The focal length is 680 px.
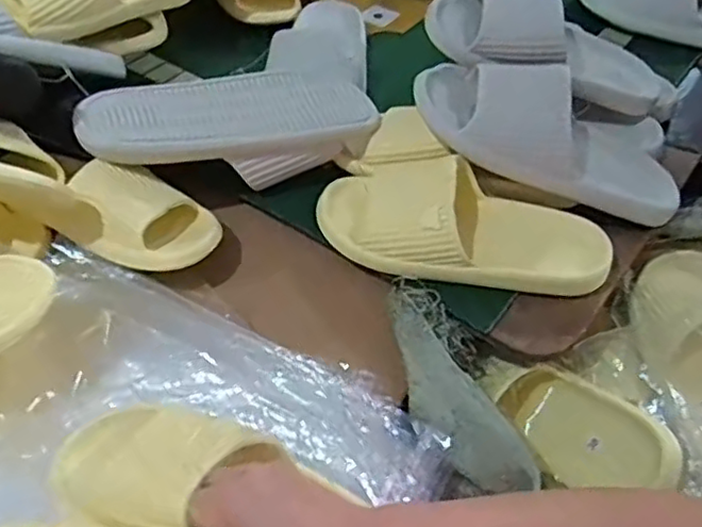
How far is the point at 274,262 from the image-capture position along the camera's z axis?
64.5cm

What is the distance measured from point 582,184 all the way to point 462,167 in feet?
0.384

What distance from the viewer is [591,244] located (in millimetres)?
615

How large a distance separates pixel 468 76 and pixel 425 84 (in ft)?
0.175

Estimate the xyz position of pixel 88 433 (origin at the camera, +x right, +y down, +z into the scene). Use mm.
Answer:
(-179, 116, 468)

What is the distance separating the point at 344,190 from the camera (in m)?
0.665

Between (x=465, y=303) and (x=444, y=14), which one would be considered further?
(x=444, y=14)

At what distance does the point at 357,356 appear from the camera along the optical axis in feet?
1.866

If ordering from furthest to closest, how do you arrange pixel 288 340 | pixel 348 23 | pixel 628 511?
pixel 348 23 > pixel 288 340 > pixel 628 511

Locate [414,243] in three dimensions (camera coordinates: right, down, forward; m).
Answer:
(0.056, -0.018, 0.601)

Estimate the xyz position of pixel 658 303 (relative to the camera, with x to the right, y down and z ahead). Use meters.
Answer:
(0.286, 0.038, 0.626)

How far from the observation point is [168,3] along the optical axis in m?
0.780

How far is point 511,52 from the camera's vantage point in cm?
66.2

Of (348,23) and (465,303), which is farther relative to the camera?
(348,23)

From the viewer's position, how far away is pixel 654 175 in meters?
0.679

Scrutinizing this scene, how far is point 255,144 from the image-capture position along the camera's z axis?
0.660m

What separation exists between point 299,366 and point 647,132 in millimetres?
462

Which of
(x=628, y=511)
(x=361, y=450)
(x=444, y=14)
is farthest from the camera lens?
(x=444, y=14)

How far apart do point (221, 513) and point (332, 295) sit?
26.3cm

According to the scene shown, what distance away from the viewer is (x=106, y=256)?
0.613 m

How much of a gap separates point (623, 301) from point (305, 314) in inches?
11.93

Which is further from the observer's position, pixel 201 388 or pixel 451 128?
pixel 451 128

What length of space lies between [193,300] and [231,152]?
14.8 centimetres
